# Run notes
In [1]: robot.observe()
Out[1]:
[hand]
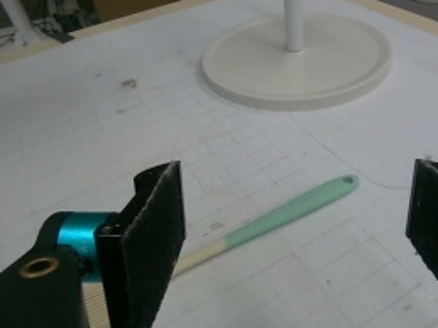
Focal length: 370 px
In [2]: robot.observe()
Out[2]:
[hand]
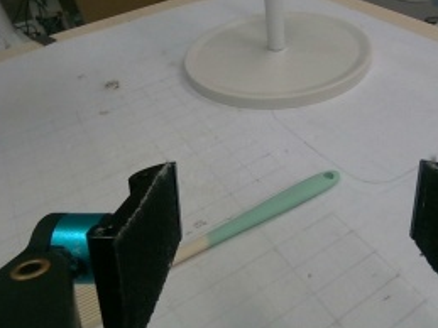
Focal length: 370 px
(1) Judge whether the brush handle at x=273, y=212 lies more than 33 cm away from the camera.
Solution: nope
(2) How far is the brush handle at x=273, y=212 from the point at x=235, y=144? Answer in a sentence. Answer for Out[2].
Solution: The segment joining the brush handle at x=273, y=212 and the point at x=235, y=144 has a length of 8.7 cm.
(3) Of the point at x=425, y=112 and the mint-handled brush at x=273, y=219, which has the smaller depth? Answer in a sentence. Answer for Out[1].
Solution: When the point at x=425, y=112 and the mint-handled brush at x=273, y=219 are compared by distance to the camera, the closer is the mint-handled brush at x=273, y=219.
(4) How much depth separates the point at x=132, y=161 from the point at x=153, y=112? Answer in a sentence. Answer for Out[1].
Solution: Along the depth axis, the point at x=153, y=112 lies beyond the point at x=132, y=161 by 5.3 cm.
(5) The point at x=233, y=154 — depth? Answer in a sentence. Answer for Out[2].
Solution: Looking through the camera, the point at x=233, y=154 is about 30.5 cm away.
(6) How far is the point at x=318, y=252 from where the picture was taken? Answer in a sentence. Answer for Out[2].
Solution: From where the picture was taken, the point at x=318, y=252 is about 22.3 cm away.
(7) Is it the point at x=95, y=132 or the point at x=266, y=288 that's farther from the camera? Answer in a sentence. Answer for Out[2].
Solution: Of the point at x=95, y=132 and the point at x=266, y=288, the one sitting further away is the point at x=95, y=132.
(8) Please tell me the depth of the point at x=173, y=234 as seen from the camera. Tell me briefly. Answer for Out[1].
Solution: The camera depth at the point at x=173, y=234 is 9.7 cm.
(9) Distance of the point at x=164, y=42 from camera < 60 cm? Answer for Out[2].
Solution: yep
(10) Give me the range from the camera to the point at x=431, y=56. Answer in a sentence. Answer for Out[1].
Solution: The point at x=431, y=56 lies at roughly 37.4 cm from the camera.
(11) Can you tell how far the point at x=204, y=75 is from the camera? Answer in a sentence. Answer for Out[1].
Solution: From the look of it, the point at x=204, y=75 is 40.2 cm from the camera.
